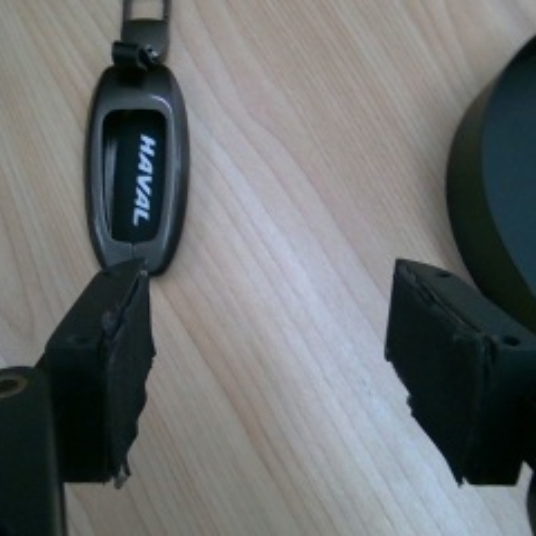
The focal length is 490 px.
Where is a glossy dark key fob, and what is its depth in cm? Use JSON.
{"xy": [137, 150], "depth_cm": 19.3}
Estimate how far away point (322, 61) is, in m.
0.218
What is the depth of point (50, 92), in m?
0.213
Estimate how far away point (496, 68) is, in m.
0.218
